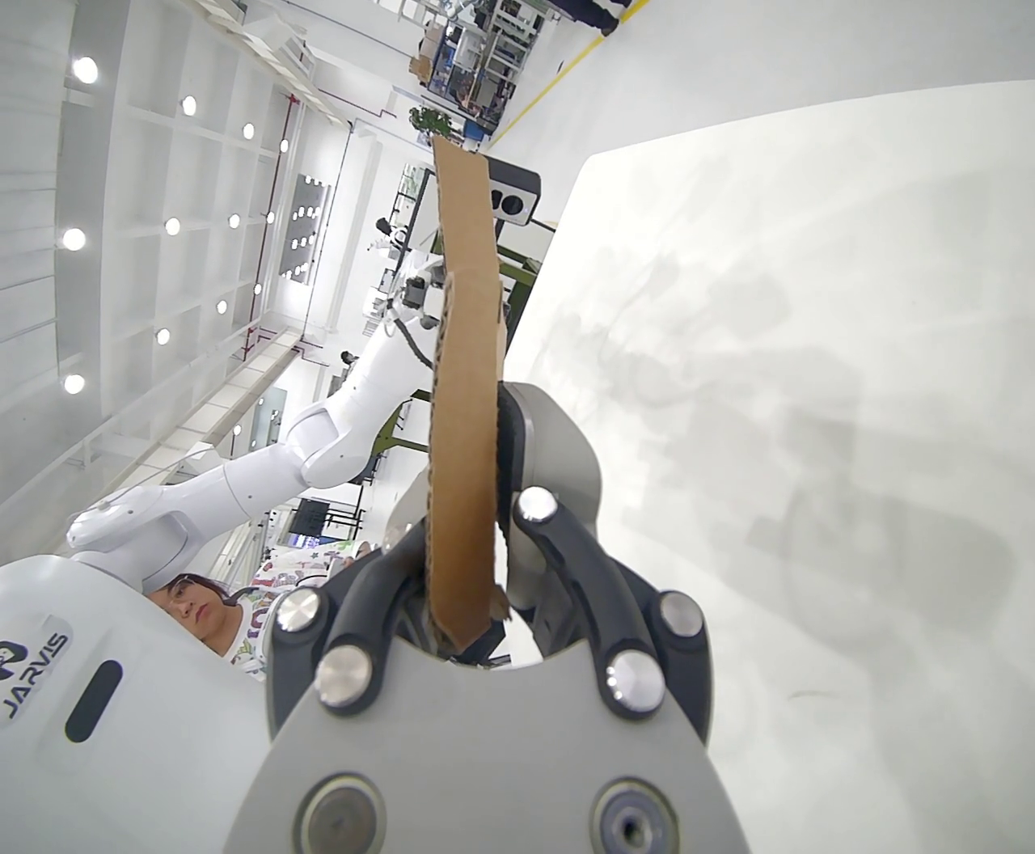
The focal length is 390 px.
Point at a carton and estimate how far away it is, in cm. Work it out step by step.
Position in the image: (466, 324)
Edges: (461, 648), (471, 154)
Apparent size = sqrt((471 - 461)**2 + (648 - 154)**2) = 494 px
Actual size ~ 13.1 cm
Depth = focal length * actual size / apparent size = 390 * 13.1 / 494 = 10.3 cm
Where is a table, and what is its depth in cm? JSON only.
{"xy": [767, 324], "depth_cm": 24.7}
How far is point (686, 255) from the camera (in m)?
0.339
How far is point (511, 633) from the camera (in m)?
0.463
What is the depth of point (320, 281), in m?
5.542
